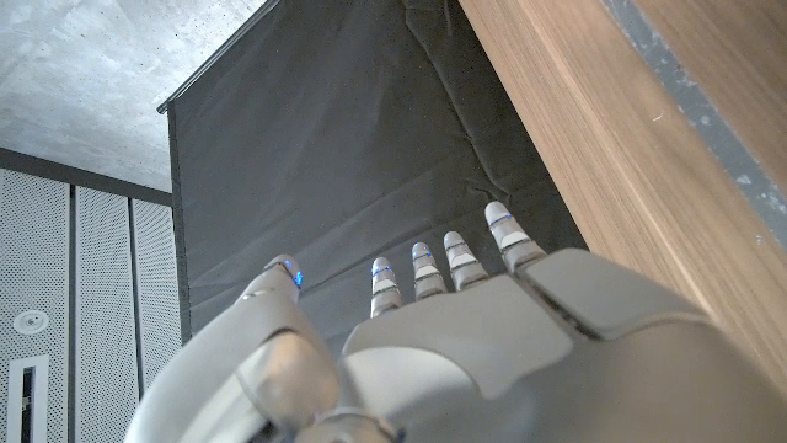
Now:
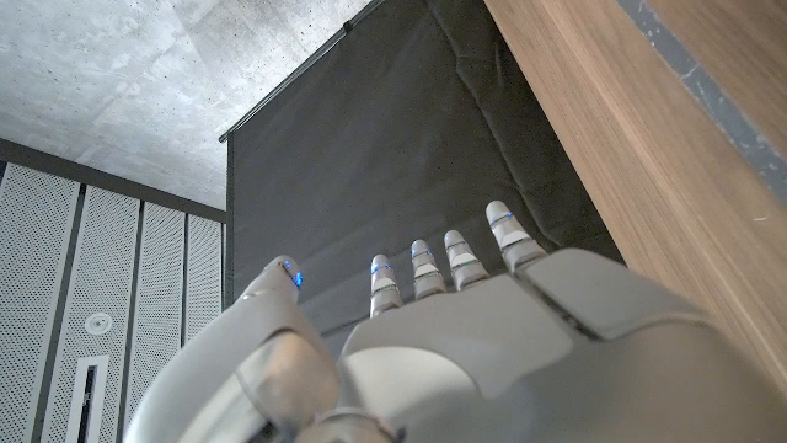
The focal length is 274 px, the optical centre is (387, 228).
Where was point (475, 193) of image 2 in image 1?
[428, 147]
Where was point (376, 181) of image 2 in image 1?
[331, 142]
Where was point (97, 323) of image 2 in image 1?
[30, 321]
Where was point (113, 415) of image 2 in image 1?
[62, 420]
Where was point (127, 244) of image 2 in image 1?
[58, 234]
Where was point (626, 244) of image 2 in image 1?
[564, 179]
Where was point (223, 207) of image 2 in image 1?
[170, 189]
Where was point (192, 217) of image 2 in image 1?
[137, 202]
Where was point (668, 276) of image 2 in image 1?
[597, 199]
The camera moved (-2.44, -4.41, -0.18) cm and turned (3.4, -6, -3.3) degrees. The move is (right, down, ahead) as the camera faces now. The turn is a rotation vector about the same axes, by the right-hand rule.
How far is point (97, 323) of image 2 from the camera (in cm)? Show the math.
Same point in image 1: (30, 321)
Lens distortion: small, but non-square pixels can throw off triangulation
Depth ≈ 97.5 cm
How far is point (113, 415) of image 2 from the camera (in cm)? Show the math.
Same point in image 1: (62, 420)
Lens distortion: small, but non-square pixels can throw off triangulation
Depth ≈ 93.0 cm
